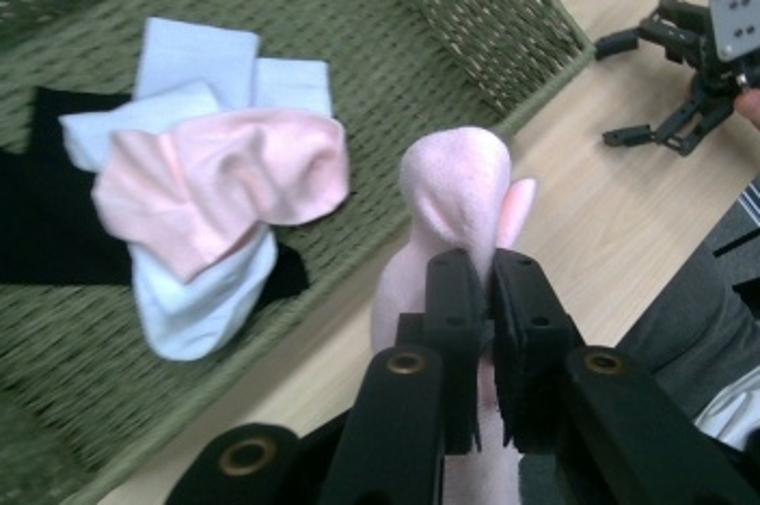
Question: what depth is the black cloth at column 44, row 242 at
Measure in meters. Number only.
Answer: 0.270

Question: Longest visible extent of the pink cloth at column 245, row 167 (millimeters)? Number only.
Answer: 146

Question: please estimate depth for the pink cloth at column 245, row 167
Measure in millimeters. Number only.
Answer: 284

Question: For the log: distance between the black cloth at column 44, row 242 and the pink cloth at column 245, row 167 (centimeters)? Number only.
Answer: 12.2

